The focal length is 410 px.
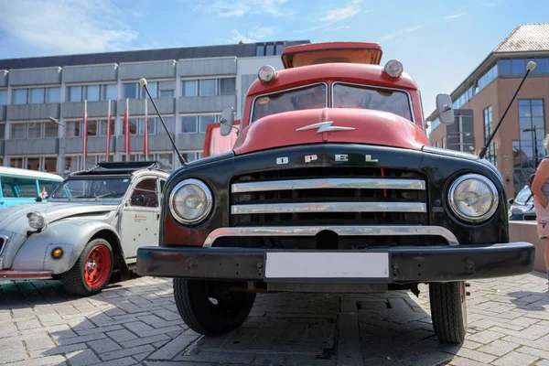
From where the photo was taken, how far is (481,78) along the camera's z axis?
38.5 m

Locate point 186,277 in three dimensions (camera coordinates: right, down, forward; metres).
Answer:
(-0.52, 0.56, 2.41)

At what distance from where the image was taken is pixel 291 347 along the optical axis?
299 cm

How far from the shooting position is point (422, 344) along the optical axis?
3.01 metres

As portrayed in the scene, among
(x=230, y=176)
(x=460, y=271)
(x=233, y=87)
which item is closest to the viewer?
(x=460, y=271)

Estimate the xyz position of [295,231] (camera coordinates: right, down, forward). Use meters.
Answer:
(0.12, 0.29, 2.41)

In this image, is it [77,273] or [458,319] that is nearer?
[458,319]

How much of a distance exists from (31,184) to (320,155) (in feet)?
32.0

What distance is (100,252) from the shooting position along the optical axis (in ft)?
17.1

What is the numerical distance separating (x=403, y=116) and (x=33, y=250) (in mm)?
4174

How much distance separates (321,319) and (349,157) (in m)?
1.87

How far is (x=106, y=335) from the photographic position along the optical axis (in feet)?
11.1

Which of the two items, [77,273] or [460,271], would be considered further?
[77,273]

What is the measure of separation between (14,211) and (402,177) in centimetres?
468

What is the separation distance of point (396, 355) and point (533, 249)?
1137 mm

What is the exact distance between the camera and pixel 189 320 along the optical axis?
304cm

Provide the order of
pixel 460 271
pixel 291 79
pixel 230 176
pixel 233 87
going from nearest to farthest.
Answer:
pixel 460 271 < pixel 230 176 < pixel 291 79 < pixel 233 87

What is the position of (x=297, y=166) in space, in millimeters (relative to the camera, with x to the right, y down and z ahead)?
(142, -97, 2480)

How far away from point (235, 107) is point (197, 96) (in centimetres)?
322

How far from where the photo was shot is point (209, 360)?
2744mm

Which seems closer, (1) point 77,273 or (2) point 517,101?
(1) point 77,273

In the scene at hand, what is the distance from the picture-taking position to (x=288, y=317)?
3791mm

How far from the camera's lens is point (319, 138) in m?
2.65
